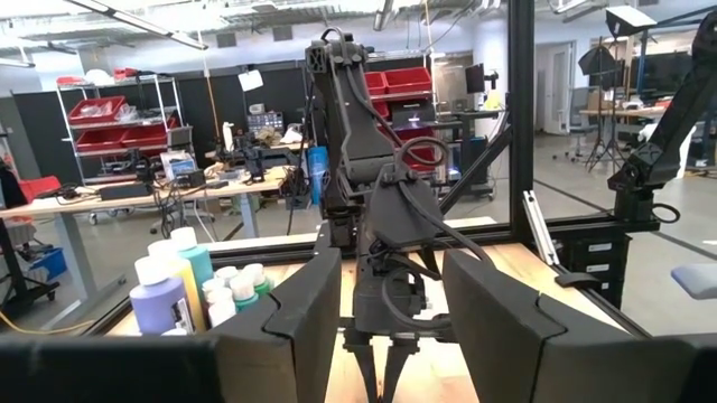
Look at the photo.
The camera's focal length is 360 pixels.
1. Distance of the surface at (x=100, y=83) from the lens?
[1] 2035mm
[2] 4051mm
2
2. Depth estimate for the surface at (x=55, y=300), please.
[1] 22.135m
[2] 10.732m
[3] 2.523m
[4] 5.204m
3
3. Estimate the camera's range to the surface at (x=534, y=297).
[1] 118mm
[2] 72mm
2
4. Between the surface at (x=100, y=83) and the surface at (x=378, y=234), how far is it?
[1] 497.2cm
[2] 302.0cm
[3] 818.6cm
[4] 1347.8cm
1
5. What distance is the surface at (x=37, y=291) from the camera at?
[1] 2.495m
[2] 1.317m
1
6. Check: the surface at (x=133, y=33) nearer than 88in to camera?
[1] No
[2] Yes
1
